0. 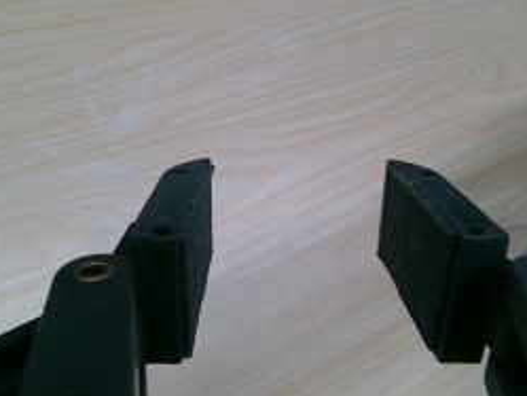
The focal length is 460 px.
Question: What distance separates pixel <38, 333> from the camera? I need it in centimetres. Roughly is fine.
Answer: 6

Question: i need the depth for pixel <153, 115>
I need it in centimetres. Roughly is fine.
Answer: 27

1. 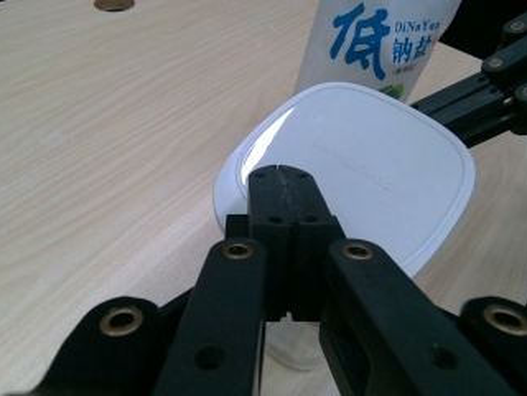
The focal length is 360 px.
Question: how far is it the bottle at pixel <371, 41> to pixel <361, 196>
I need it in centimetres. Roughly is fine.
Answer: 13

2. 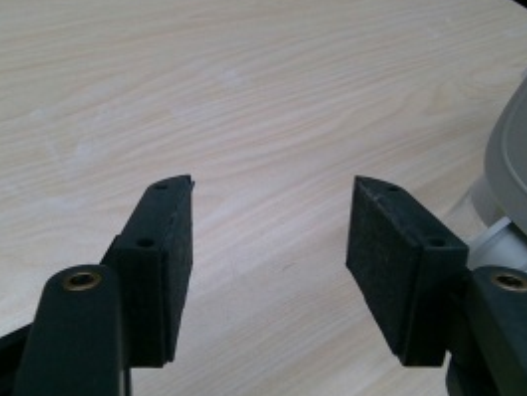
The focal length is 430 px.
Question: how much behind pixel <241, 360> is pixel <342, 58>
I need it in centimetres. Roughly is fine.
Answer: 19

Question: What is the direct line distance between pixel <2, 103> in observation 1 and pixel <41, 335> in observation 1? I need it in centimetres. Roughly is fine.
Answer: 22

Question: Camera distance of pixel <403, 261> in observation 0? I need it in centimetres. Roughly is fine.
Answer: 10

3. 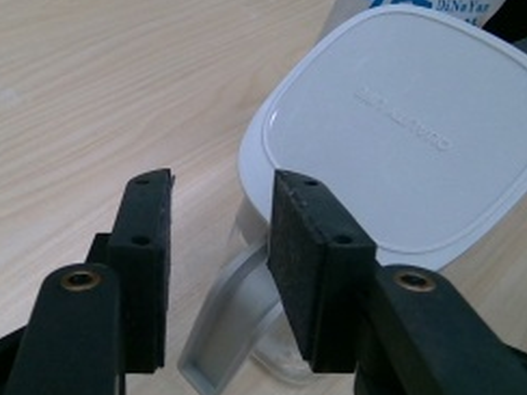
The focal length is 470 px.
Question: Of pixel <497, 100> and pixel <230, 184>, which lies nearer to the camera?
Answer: pixel <497, 100>

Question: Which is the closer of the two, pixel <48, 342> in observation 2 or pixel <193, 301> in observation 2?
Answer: pixel <48, 342> in observation 2

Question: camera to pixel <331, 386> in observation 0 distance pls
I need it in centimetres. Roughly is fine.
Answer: 19

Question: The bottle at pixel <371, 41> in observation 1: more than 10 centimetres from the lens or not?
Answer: Yes

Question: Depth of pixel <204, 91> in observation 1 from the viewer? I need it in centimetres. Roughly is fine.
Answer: 34

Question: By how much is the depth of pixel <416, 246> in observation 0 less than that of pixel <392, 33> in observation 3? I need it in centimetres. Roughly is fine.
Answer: 8

